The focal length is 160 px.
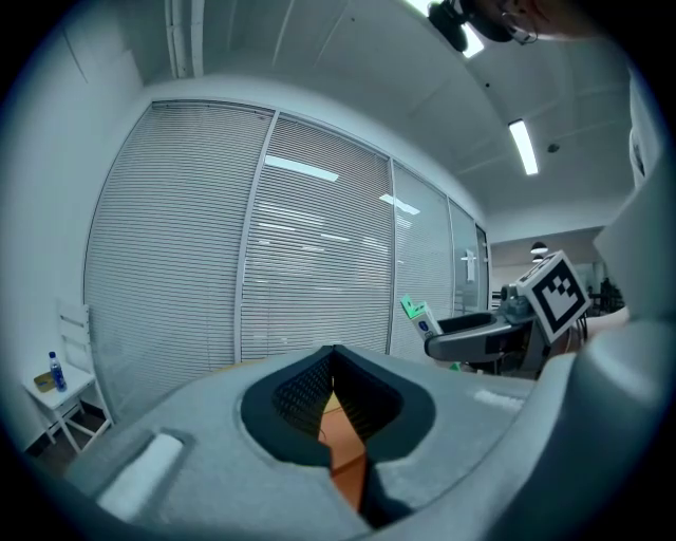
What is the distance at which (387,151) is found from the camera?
137.2 cm

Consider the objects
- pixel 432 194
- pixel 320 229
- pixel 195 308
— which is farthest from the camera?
pixel 432 194

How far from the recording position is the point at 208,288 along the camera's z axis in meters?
0.721

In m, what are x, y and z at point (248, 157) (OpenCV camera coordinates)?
(-0.574, -0.721, 0.839)

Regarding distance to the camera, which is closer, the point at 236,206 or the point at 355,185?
the point at 236,206

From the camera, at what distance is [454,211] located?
6.503ft

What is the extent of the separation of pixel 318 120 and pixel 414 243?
1.411 metres

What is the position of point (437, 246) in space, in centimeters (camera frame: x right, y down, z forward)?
(117.0, -25.1, 166.1)

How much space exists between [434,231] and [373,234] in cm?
95.2

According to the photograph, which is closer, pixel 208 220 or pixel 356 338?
pixel 208 220

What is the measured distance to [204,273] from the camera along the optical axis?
0.716 metres

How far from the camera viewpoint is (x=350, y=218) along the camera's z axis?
3.752 ft

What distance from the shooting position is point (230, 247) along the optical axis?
31.01 inches

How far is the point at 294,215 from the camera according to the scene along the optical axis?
3.148 feet

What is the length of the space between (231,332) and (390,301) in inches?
45.13

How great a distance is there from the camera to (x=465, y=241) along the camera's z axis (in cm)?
207.5

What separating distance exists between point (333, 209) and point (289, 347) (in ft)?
3.119

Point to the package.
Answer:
[419,316]
